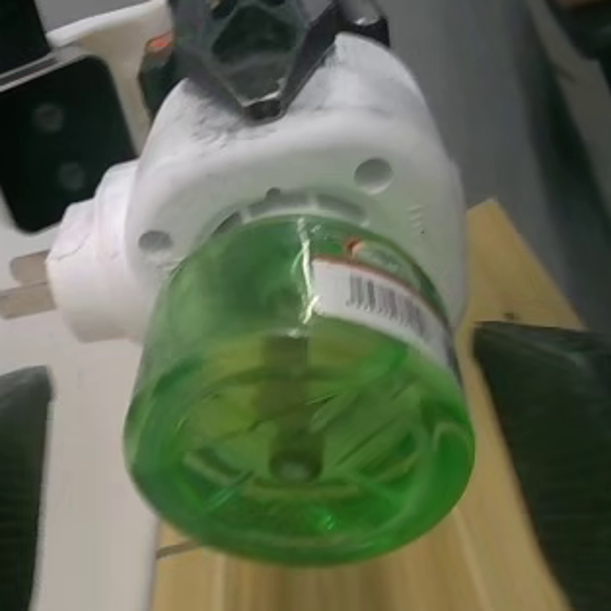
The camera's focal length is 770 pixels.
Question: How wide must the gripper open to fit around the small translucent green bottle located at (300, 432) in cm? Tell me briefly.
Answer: Just about 4.1 centimeters.

